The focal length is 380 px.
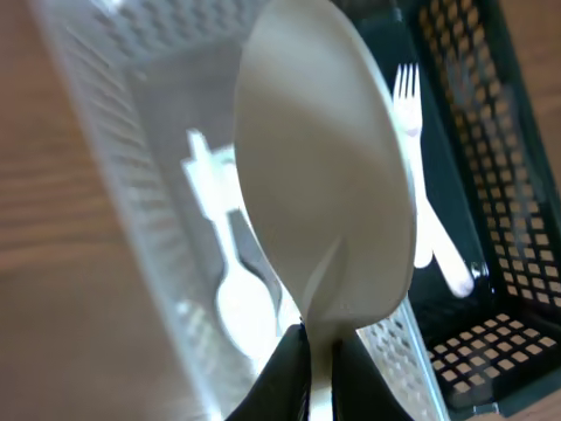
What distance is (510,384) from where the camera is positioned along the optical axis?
0.233 m

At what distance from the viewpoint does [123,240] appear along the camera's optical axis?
28.6cm

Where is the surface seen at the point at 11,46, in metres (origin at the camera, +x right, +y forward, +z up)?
(-0.182, 0.274, 0.112)

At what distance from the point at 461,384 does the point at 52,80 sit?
1.157 feet

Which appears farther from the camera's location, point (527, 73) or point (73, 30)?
point (527, 73)

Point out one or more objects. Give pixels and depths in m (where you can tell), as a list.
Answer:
- white spoon (326, 176)
- bin (116, 176): 0.207 m

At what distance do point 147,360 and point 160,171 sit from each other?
141 mm

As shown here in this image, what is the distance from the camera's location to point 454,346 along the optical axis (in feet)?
0.937

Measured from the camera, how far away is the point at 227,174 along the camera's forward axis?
0.956 ft

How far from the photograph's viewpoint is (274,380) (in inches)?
2.55

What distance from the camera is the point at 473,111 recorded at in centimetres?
26.8

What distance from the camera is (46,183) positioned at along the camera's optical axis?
0.915 feet

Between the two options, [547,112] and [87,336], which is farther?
[547,112]

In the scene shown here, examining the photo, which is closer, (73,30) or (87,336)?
(73,30)

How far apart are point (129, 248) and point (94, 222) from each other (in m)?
0.030

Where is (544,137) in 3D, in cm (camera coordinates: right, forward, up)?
(24.3, 32.6, 6.8)

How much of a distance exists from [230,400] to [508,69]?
304mm

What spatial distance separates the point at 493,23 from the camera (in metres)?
0.226
